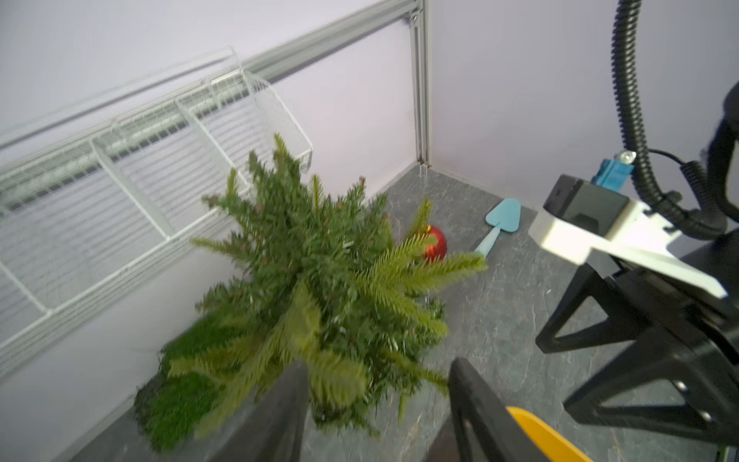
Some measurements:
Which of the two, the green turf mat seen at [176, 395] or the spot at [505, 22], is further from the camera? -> the spot at [505, 22]
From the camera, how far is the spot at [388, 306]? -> 0.240 meters
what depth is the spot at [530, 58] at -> 0.525 meters
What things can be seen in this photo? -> There are bunches of artificial-looking greenery, a shiny red ball, a light blue spatula-like tool, a white wire rack, something yellow at the bottom edge, and robot gripper parts with a black ribbed hose.
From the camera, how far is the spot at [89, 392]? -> 0.466 meters
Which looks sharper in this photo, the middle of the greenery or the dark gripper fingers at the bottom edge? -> The middle of the greenery looks sharper, as the dark fingers are blurred.
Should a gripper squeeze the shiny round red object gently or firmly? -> Gently
